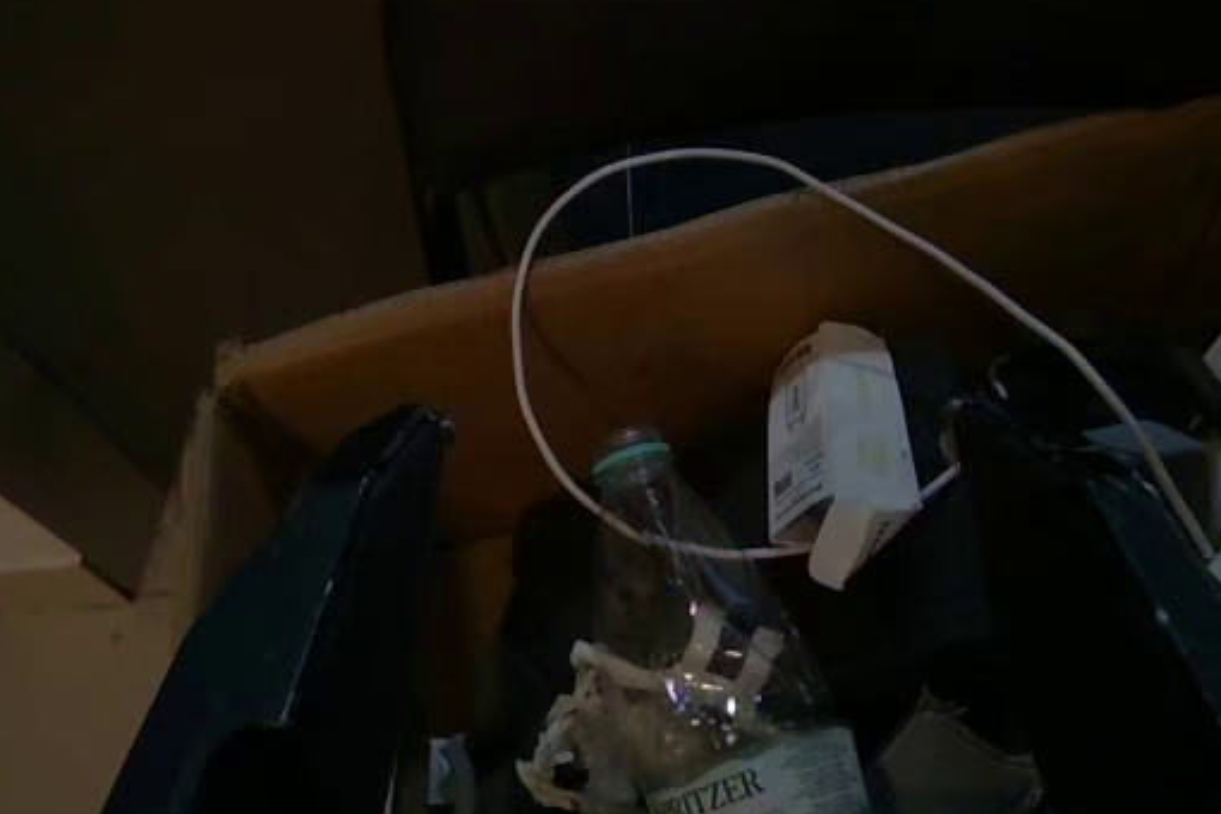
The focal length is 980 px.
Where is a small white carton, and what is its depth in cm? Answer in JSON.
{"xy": [836, 441], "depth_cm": 35.5}
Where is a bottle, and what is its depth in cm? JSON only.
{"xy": [724, 738], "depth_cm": 32.2}
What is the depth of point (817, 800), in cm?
30.5
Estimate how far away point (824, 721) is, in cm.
32.3
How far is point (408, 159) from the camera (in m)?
0.469
